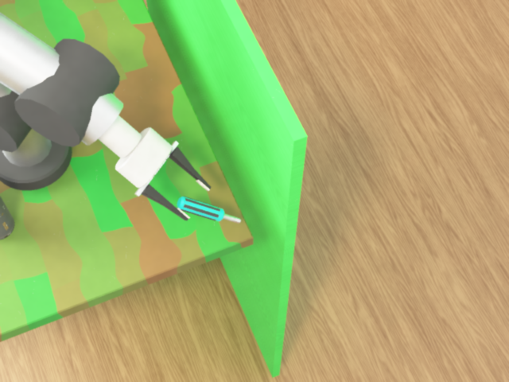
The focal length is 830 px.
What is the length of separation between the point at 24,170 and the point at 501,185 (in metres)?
1.562

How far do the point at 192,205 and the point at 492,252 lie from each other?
1.353 metres

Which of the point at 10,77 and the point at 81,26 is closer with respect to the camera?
the point at 10,77

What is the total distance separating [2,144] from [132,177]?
22.6cm

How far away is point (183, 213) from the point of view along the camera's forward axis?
1283 mm

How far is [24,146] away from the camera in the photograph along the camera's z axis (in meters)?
1.348

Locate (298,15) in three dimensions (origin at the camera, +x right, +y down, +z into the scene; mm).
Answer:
(147, -586, 2777)

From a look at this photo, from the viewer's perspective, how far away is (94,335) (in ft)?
7.420

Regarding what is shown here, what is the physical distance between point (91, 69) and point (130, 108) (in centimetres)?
32.5

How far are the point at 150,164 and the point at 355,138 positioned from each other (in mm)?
1401

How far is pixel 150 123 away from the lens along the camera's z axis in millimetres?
1485

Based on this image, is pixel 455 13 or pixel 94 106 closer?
pixel 94 106

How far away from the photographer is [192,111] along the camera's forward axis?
149.7 cm

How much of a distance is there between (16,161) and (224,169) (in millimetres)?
495

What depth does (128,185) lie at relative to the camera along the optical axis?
142.6cm

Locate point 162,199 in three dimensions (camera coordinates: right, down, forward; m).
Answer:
(-0.139, 0.013, 1.262)

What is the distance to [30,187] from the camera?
140.7 cm

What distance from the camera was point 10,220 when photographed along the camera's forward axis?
136.4cm

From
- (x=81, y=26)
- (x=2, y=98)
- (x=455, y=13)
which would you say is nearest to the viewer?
(x=2, y=98)

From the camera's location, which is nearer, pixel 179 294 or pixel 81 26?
pixel 81 26

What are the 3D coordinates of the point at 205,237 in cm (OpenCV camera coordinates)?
(-8.1, 7.7, 138.2)

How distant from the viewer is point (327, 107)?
260.8 centimetres

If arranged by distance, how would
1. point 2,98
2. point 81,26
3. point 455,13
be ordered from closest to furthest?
point 2,98, point 81,26, point 455,13
